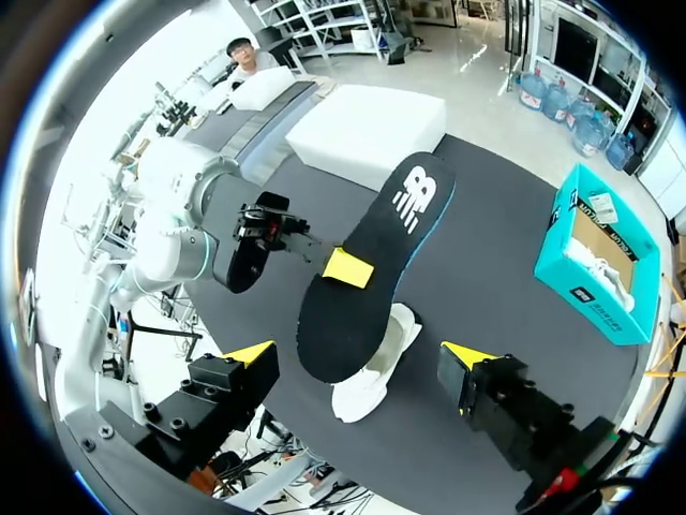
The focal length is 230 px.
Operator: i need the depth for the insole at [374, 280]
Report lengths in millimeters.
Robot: It's about 201 millimeters away.
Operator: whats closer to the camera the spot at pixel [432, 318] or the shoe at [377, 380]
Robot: The shoe at [377, 380] is in front.
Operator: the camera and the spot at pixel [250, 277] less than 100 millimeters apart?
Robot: no
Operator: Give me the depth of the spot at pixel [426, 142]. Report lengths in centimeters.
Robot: Its depth is about 49.7 centimeters.
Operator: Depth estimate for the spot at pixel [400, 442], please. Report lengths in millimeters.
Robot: The depth is 395 millimeters.
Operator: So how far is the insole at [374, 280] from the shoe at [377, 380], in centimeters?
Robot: About 25.4 centimeters.
